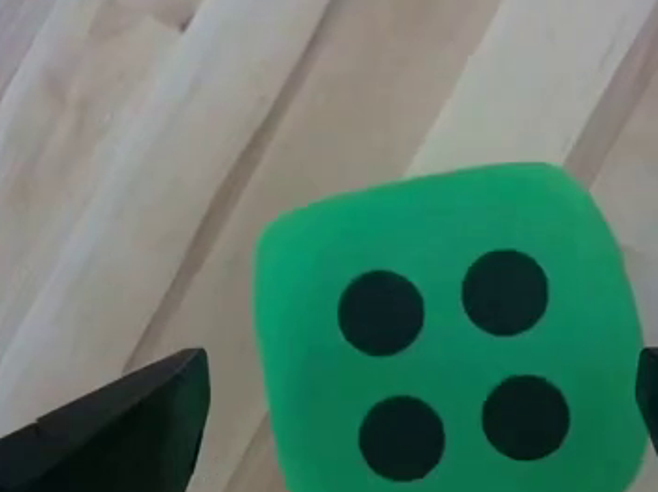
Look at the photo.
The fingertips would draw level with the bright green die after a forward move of 0.010 m.
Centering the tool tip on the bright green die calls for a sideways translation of 0.004 m to the right.
